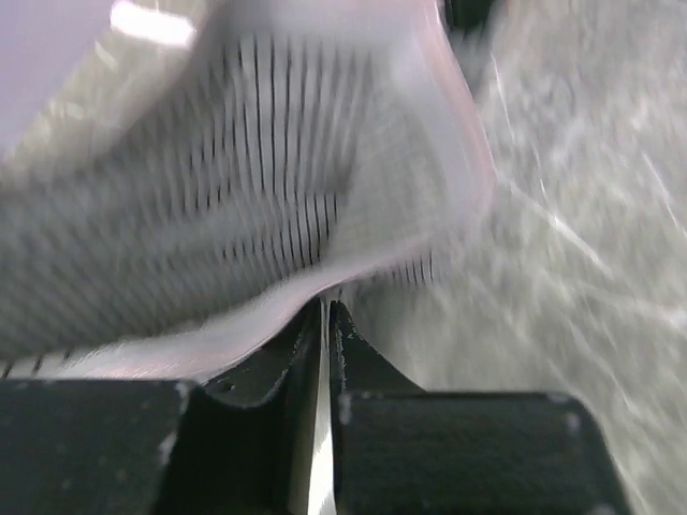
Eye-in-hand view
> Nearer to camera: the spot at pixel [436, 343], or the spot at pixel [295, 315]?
The spot at pixel [295, 315]
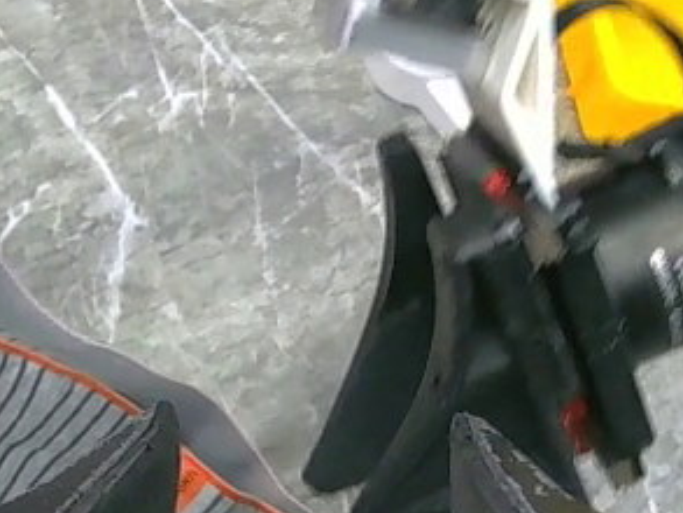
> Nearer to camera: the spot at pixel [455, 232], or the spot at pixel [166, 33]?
The spot at pixel [455, 232]
